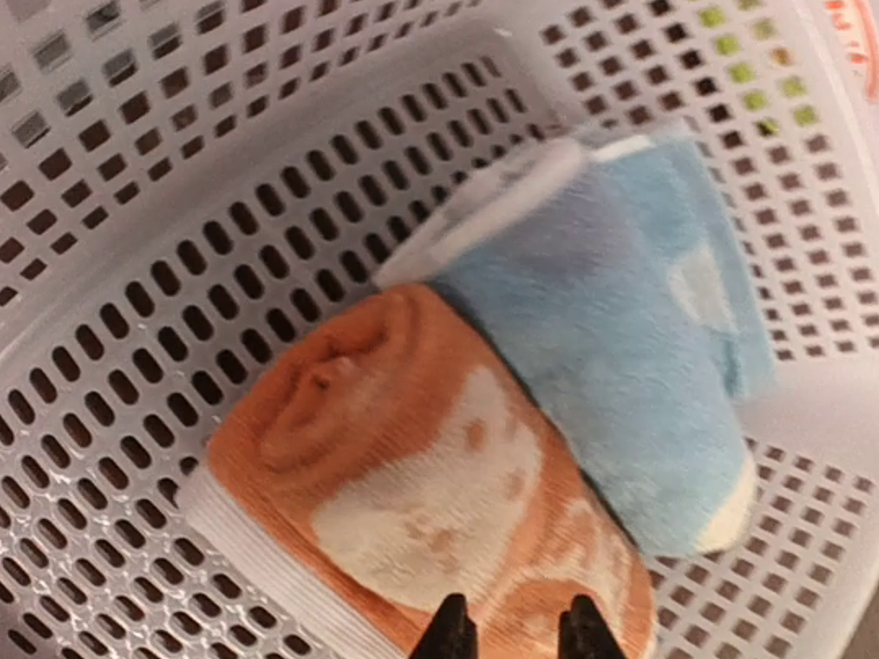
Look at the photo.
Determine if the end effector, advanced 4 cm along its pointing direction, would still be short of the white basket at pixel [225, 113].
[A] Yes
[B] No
A
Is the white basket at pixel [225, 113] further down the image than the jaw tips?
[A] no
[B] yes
A
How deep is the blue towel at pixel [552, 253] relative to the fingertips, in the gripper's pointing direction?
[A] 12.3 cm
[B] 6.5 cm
B
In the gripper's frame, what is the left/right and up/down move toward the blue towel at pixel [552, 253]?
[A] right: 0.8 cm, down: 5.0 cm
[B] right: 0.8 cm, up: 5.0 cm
B
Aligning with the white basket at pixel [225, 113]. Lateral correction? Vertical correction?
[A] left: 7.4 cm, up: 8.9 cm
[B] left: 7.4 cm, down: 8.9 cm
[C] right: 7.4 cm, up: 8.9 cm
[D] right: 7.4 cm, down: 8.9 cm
A
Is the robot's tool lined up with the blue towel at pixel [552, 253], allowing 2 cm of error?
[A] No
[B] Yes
A
